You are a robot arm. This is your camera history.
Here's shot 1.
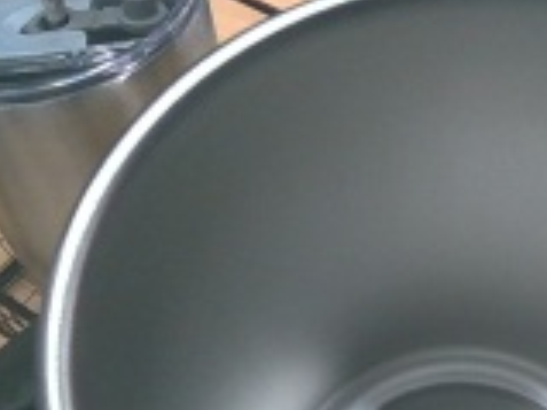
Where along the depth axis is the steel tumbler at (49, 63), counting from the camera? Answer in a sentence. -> The steel tumbler at (49, 63) is at a depth of 218 millimetres.
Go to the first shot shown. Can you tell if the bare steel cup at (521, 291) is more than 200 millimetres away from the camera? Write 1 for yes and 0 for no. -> 0
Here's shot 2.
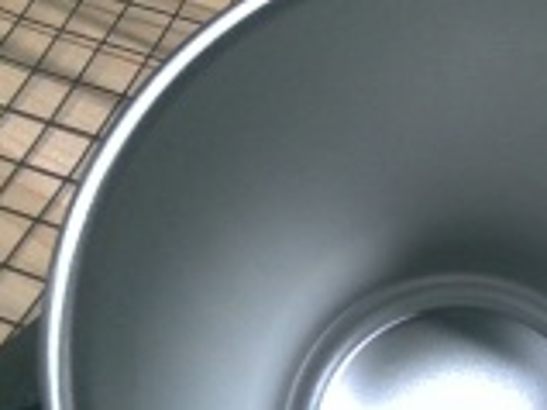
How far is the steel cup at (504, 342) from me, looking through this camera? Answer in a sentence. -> The steel cup at (504, 342) lies at roughly 110 millimetres from the camera.
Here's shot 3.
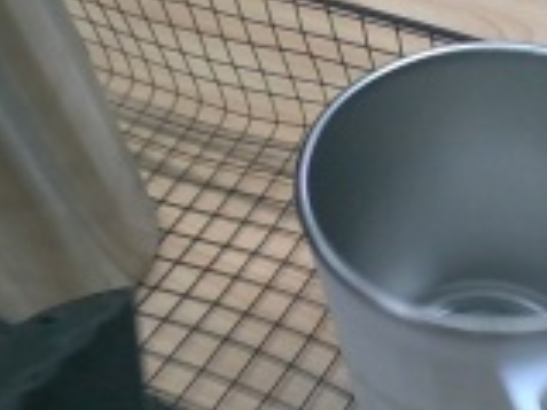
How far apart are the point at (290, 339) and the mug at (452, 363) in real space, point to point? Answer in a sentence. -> The segment joining the point at (290, 339) and the mug at (452, 363) has a length of 125 millimetres.
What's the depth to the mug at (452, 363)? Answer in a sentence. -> By my estimate, the mug at (452, 363) is 140 millimetres from the camera.
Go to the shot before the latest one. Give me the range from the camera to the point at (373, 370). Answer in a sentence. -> The photo places the point at (373, 370) at a depth of 112 millimetres.
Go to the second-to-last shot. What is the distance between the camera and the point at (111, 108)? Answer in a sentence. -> Seen from the camera, the point at (111, 108) lies at a depth of 207 millimetres.
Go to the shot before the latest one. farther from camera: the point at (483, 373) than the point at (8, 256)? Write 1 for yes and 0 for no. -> 0
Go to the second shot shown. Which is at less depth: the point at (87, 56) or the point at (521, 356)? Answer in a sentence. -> Between the point at (87, 56) and the point at (521, 356), the lens is nearest to the point at (521, 356).
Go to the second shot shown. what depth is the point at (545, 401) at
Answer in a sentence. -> The z-distance from the camera to the point at (545, 401) is 105 millimetres.
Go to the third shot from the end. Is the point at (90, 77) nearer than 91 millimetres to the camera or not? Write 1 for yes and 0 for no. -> 0
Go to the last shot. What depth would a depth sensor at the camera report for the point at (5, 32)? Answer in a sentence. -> The z-distance from the camera to the point at (5, 32) is 220 millimetres.
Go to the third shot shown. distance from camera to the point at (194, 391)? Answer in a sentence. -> The range from the camera to the point at (194, 391) is 256 millimetres.
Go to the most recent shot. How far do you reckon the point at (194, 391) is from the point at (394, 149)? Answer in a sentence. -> The point at (194, 391) and the point at (394, 149) are 110 millimetres apart.
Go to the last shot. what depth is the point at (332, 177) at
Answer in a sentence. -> From where the picture was taken, the point at (332, 177) is about 184 millimetres away.
